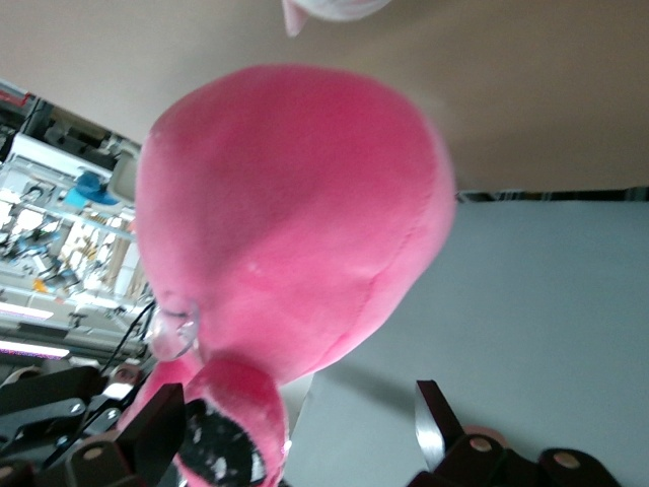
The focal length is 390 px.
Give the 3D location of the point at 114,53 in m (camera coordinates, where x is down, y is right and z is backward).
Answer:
(-0.374, -0.415, -0.758)

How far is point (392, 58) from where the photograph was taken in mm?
533

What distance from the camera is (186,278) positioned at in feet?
0.742

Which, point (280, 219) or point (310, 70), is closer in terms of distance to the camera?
point (280, 219)

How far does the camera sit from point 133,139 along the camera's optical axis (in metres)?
1.298

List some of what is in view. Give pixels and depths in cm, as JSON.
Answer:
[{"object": "black-eyed bump", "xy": [233, 436], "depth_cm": 18.0}]

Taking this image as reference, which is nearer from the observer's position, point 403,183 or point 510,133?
point 403,183

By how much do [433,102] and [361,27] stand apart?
0.560ft

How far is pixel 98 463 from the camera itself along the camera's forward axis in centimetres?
9.9

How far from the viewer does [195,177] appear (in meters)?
0.225

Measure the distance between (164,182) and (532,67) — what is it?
45.8 centimetres

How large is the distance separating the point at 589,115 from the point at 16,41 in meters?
1.096

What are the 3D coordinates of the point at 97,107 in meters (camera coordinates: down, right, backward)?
(-0.387, -0.642, -1.089)

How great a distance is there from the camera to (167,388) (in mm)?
141

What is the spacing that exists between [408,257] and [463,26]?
1.162 feet

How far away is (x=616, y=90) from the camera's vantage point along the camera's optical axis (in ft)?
1.535

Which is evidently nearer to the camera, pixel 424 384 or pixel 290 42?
pixel 424 384

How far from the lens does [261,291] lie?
0.710 ft
